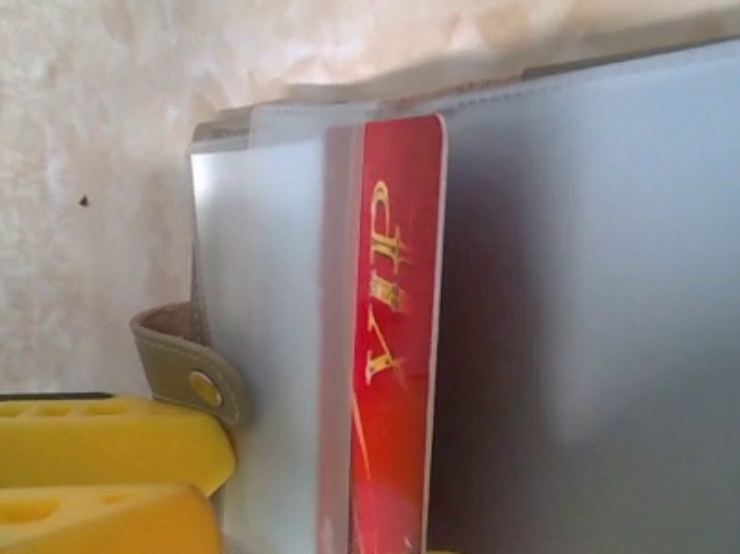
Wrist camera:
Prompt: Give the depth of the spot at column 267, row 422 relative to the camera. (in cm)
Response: 14.9cm

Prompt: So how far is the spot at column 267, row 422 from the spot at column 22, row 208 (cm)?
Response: 21.2cm

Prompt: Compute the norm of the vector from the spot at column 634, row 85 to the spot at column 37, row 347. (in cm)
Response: 27.8cm

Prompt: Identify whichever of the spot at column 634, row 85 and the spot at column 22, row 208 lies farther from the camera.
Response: the spot at column 22, row 208

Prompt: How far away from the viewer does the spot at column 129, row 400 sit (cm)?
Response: 17.6cm

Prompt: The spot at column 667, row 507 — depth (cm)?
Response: 8.1cm

